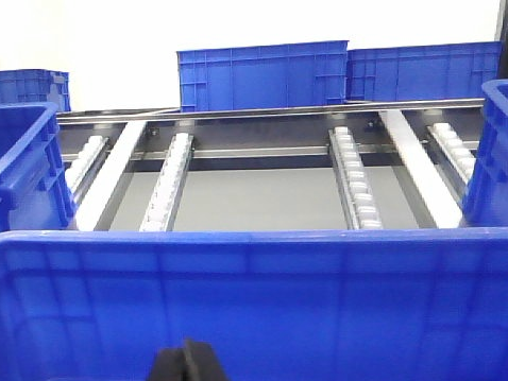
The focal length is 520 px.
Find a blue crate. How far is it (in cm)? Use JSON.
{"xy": [285, 74], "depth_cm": 121.2}
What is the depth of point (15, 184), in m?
0.536
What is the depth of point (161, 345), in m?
0.441
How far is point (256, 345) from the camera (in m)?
0.427
